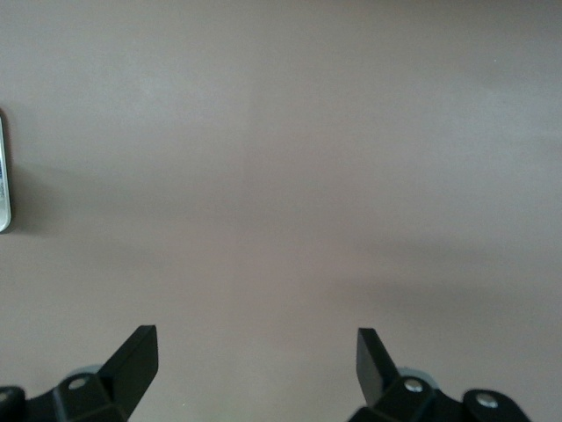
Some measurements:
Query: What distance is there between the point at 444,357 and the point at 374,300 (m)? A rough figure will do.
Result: 0.17
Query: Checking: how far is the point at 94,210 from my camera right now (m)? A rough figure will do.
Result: 0.57
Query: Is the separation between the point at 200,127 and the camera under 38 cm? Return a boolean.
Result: False
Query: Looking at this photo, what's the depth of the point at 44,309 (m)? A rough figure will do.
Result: 0.61
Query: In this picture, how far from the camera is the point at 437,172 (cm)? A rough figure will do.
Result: 54
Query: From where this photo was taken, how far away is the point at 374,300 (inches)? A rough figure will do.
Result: 23
